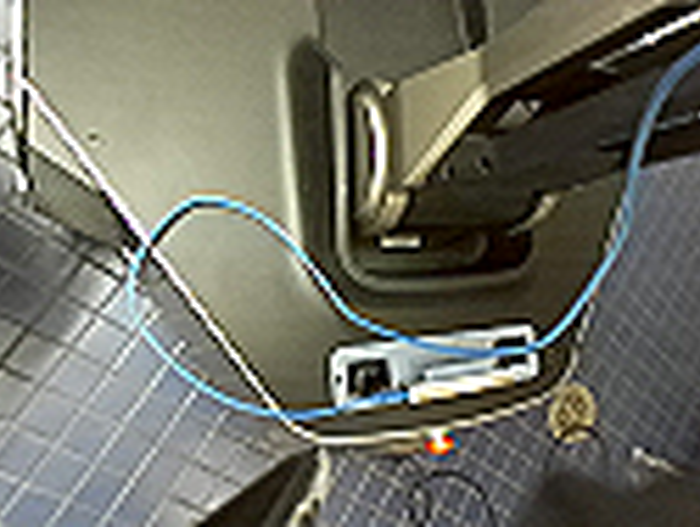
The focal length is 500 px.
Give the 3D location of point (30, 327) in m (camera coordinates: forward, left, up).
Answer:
(0.634, 0.383, -0.078)

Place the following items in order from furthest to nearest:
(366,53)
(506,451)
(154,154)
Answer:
(506,451)
(366,53)
(154,154)

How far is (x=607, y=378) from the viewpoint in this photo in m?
1.003

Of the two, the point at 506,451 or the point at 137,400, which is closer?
the point at 137,400

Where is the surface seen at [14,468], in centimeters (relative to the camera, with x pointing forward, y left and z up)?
(62.6, 40.1, -24.6)

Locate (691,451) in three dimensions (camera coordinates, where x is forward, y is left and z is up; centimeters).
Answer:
(109.9, -80.2, -44.1)

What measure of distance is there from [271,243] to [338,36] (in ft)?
0.763

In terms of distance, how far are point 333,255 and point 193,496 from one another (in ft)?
1.547

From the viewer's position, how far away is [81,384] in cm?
65.2

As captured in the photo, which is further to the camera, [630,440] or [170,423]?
[630,440]

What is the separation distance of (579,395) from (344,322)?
2.466 ft

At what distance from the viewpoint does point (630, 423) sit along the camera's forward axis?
3.367 ft

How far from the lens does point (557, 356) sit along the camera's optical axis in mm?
503

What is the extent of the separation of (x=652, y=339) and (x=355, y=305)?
921 millimetres

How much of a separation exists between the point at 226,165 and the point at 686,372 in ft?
3.806

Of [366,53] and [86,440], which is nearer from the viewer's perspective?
[366,53]

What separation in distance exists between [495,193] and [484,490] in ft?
2.245

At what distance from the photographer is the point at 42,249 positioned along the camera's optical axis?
0.640 m

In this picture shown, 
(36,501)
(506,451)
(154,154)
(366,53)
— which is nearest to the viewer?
(154,154)

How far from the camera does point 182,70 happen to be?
0.409 meters

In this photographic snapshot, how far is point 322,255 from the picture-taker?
42.3cm

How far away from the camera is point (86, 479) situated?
0.652 meters

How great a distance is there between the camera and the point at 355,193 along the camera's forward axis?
1.323ft
